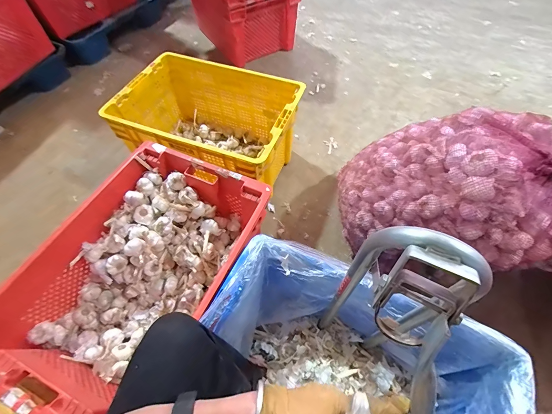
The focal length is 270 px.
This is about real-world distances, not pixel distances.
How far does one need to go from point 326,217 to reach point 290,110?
41.1 cm

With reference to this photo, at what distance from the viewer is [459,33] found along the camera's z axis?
5.891 feet

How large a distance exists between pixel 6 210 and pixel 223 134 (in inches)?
34.14

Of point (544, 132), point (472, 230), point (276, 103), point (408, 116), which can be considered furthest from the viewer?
point (408, 116)

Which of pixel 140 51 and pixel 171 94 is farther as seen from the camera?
pixel 140 51

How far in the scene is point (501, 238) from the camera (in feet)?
1.733

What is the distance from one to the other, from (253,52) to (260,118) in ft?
2.123

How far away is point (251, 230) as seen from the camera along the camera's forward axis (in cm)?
68.2

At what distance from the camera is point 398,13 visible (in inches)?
76.04

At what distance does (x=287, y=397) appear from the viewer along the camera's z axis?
1.001 ft

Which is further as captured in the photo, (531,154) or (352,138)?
(352,138)

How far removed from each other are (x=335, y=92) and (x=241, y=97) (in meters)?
0.600

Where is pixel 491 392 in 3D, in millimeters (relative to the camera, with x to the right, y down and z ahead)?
(410, 353, 522)

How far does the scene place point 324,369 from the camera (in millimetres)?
688

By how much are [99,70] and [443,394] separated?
1.950m

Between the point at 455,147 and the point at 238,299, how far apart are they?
55.7 centimetres

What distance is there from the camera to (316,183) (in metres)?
1.139

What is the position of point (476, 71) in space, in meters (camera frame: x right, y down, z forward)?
(1.149, -0.777, 1.578)

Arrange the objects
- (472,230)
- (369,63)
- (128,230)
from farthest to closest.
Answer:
(369,63), (128,230), (472,230)

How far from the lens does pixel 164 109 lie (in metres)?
1.142

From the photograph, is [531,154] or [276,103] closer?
[531,154]

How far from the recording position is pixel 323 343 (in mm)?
724

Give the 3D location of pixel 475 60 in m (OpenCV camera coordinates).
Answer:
(1.194, -0.875, 1.643)
